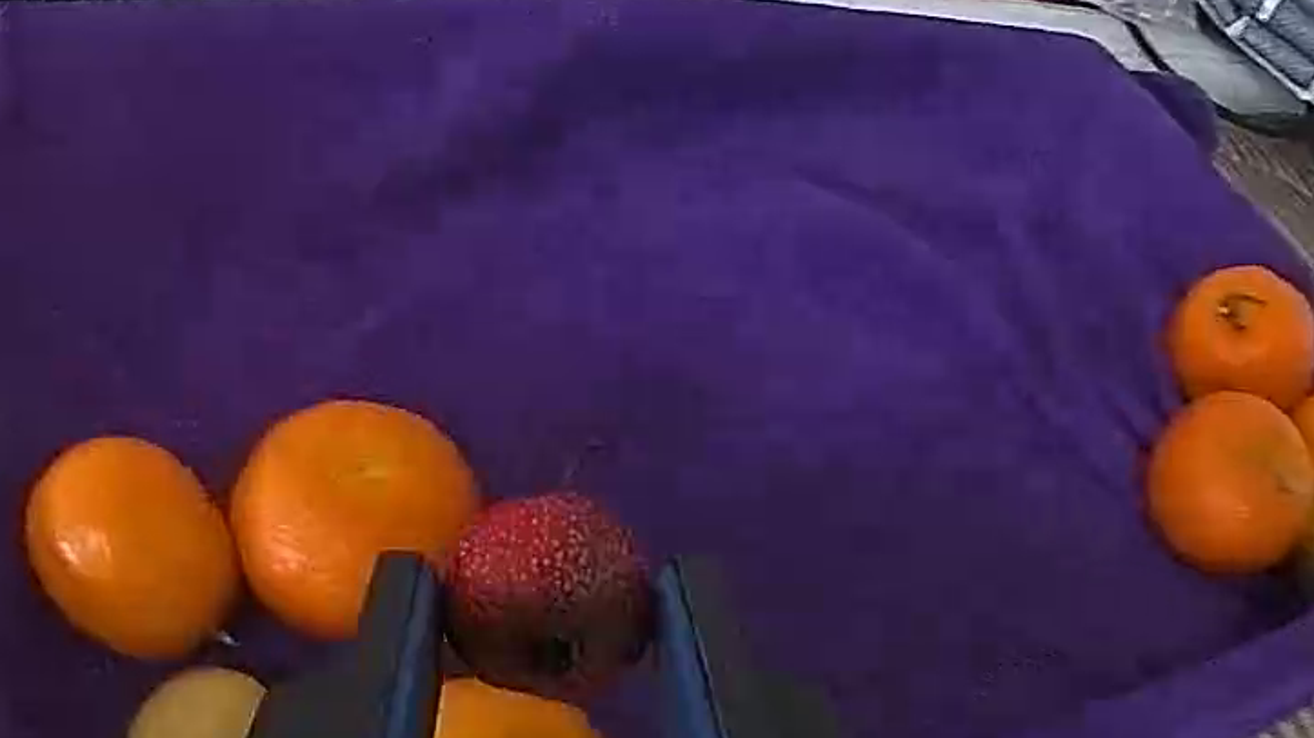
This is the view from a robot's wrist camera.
<question>Does nudging the small red fruit seen at [546, 580] on its left side, as the camera sees it, move it farther or closer, relative to the small orange seen at [335, 489]?</question>
<answer>farther</answer>
<question>Suppose I mirror this picture across its vertical axis. Would the small orange seen at [335, 489] then appear on the left or right?</question>
<answer>right</answer>
<question>Would the oval orange fruit seen at [1233, 482] need a longer hook than the small red fruit seen at [546, 580] to pull it in to the camera?</question>
<answer>yes</answer>
<question>Assuming the lens faces north, is the small red fruit seen at [546, 580] west or east of the oval orange fruit seen at [1233, 482]?</question>
<answer>west</answer>
<question>If you stood in front of the camera facing into its lens, which hand would be on the side of the oval orange fruit seen at [1233, 482]: left or right?</question>
<answer>left</answer>
